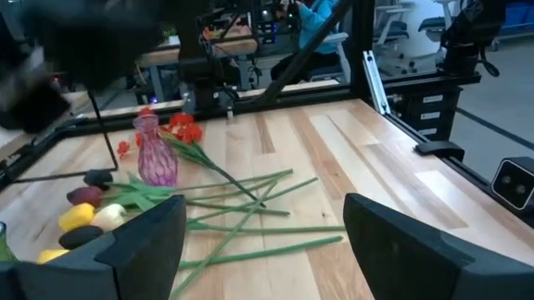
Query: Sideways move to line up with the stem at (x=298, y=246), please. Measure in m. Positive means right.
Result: 0.053
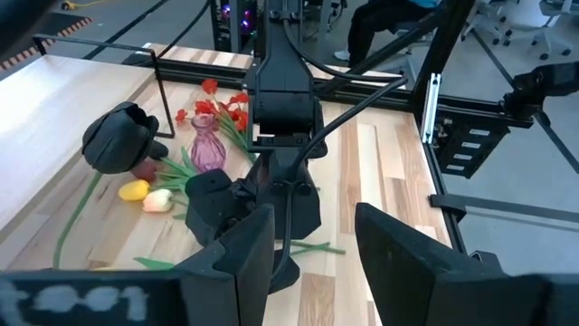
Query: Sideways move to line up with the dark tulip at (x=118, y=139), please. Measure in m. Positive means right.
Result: -0.104
